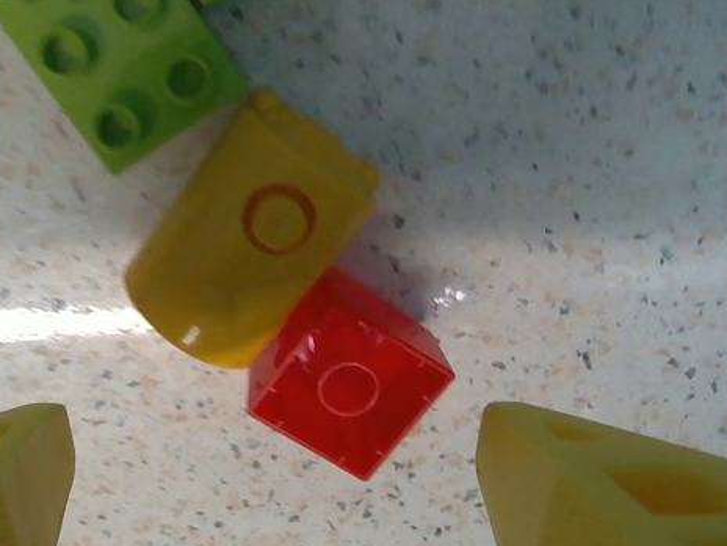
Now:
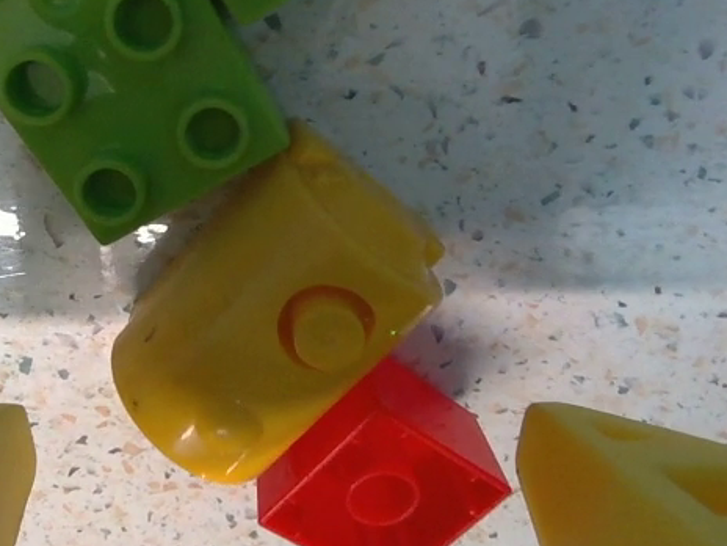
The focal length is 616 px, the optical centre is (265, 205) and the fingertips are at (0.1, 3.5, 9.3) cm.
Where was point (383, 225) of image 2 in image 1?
[321, 146]
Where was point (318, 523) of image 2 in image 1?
[297, 412]
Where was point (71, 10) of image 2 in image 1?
out of view
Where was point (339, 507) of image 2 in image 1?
[313, 398]
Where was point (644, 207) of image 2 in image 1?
[551, 143]
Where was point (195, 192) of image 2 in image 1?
[178, 128]
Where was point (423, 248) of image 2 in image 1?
[359, 168]
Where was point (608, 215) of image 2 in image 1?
[522, 152]
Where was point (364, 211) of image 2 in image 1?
[306, 136]
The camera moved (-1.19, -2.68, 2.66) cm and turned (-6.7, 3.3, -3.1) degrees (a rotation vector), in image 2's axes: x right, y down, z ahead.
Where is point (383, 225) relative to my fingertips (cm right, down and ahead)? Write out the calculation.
Match in image 1: (321, 146)
Lens distortion: small
Corrected for the turn = (321, 146) rotated by (6.7, -3.3, 3.1) degrees = (291, 75)
Disparity in y = 75 - 225 = -150 px
Pixels from centre = 75 - 205 = -130 px
Depth = (focal length * move down - pixels from centre * move ahead) / disparity = (616 * (-2.68) - (-130) * 2.66) / (-150) = (-1650.88 - (-345.8)) / (-150) = -1305.08 / (-150) = 8.7 cm
Right of the camera = (x - centre x) * depth / focal length = (383 - 265) * 8.7 / 616 = 1.7 cm
Down from the camera = (y - centre y) * depth / focal length = (225 - 205) * 8.7 / 616 = 0.3 cm
From the fingertips = (right, down, depth) - fingertips = (1.7, 0.3, 8.7) - (0.1, 3.5, 9.3) = (1.6, -3.2, -0.6) cm
Between the fingers? no
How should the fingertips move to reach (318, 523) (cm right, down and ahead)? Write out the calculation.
Match in image 1: (297, 412)
Lens distortion: small
Corrected for the turn = (297, 412) rotated by (6.7, -3.3, 3.1) degrees = (252, 335)
Disparity in y = 335 - 523 = -188 px
Pixels from centre = 335 - 205 = 130 px
Depth = (focal length * move down - pixels from centre * move ahead) / disparity = (616 * (-2.68) - 130 * 2.66) / (-188) = (-1650.88 - 345.8) / (-188) = -1996.68 / (-188) = 10.6 cm
Right of the camera = (x - centre x) * depth / focal length = (318 - 265) * 10.6 / 616 = 0.9 cm
Down from the camera = (y - centre y) * depth / focal length = (523 - 205) * 10.6 / 616 = 5.5 cm
From the fingertips = (right, down, depth) - fingertips = (0.9, 5.5, 10.6) - (0.1, 3.5, 9.3) = (0.8, 2.0, 1.3) cm
Between the fingers? no
